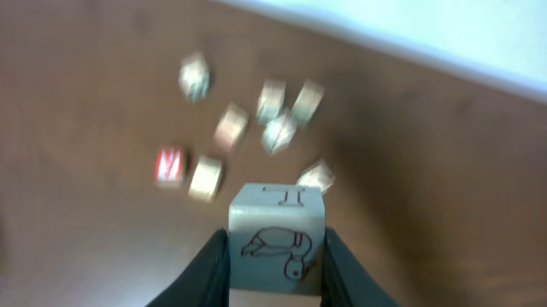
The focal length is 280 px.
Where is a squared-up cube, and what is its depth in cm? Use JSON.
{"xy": [276, 220], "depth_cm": 8.6}
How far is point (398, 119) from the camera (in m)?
0.421
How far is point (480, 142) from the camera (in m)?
0.423
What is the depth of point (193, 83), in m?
0.372
